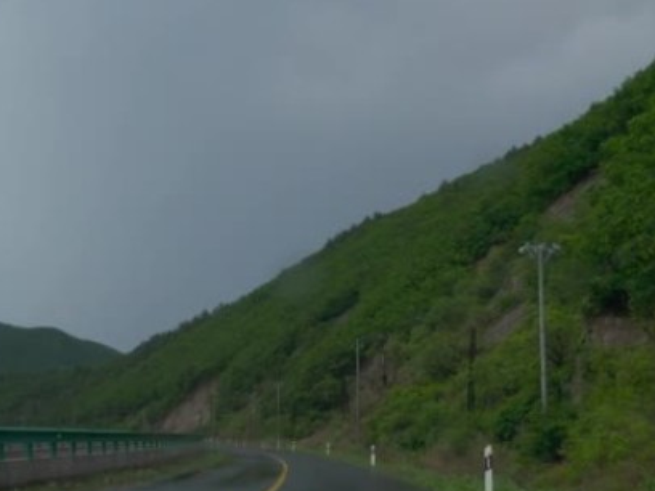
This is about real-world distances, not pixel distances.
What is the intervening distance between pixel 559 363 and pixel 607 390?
1056 centimetres

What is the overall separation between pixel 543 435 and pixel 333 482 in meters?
7.62

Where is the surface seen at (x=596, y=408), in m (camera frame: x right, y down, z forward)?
(7.45, 4.52, 34.00)

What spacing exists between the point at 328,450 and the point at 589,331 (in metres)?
35.5

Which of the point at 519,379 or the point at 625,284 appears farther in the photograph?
the point at 519,379

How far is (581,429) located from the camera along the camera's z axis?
33646 mm

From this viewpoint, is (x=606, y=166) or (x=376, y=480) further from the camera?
(x=606, y=166)

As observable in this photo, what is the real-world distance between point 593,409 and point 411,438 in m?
26.4

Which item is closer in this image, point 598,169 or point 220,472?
point 220,472

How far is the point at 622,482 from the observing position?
23434 mm

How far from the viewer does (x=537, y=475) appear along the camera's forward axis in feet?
112

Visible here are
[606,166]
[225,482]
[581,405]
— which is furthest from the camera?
[606,166]

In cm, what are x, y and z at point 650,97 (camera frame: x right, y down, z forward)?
(1598, -734, 6062)

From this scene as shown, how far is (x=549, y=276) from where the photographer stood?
52644mm

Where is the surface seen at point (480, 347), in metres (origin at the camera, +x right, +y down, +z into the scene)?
(8.04, 5.35, 64.66)

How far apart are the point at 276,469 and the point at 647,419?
52.1 feet

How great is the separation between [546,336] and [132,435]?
1588 centimetres

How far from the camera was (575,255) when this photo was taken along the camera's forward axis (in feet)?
150

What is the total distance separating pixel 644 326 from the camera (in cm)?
3792

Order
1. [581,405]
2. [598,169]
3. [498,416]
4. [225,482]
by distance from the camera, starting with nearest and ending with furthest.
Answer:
[225,482] < [581,405] < [498,416] < [598,169]

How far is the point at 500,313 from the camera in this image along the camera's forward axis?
66.5 meters

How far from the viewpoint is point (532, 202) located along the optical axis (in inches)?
2996

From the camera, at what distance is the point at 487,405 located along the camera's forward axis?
52036mm
